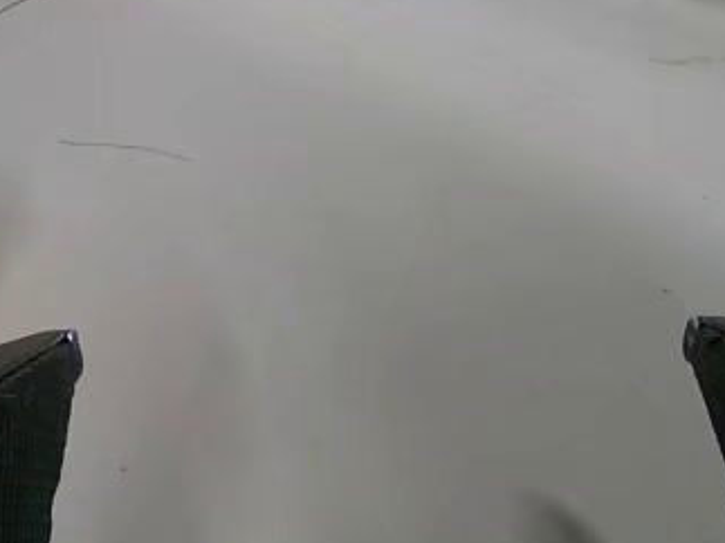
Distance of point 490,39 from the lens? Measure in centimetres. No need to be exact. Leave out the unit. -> 23
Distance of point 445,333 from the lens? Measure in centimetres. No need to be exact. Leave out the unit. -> 15
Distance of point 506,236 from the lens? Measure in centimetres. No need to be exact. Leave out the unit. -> 17
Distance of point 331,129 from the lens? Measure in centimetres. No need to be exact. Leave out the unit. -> 20
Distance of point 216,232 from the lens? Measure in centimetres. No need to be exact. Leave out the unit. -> 18
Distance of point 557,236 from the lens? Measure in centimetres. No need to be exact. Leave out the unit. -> 17
